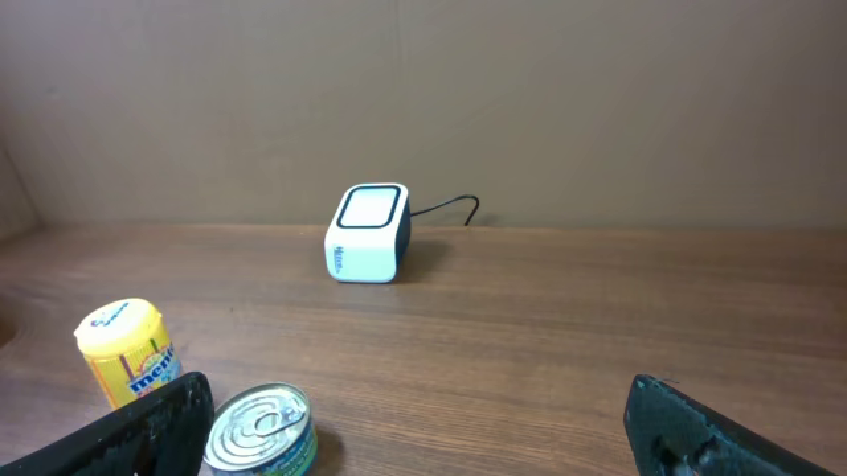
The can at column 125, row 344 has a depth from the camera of 319 millimetres.
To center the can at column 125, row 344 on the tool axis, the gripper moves 222 millimetres left and 135 millimetres down.
